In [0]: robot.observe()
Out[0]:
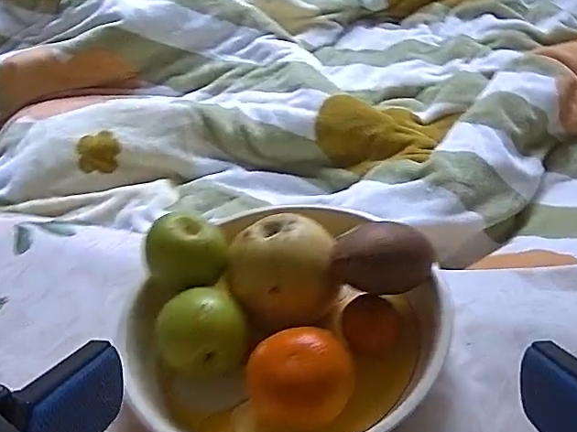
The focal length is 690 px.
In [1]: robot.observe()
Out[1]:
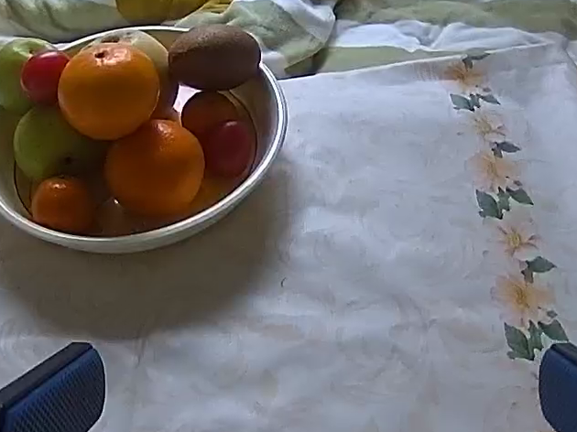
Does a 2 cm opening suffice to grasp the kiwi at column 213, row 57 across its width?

No

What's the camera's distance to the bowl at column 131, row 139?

~35.8 cm

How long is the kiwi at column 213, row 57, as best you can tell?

~5.6 cm

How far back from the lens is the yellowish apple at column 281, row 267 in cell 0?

~37.3 cm

